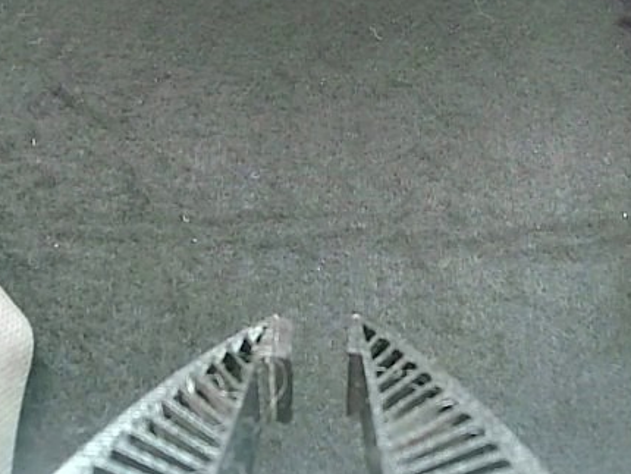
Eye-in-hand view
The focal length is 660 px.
depth from camera for the spot at 182,382

About 4.2 inches.

I'm wondering how far the spot at 79,285 is from the spot at 600,126.

Somewhere around 6.4 inches.

The spot at 236,261 — depth?

7.5 inches.

Please identify which of the spot at 49,396 and the spot at 476,134 is nearest the camera.

Looks like the spot at 49,396.

Estimate how far the spot at 182,382 lies from the spot at 476,134 in the physical scene.

I'd say 5.3 inches.

The spot at 600,126 — depth?

I'd say 8.1 inches.

Between the spot at 236,261 and the spot at 49,396, how far is it?

2.4 inches or so.

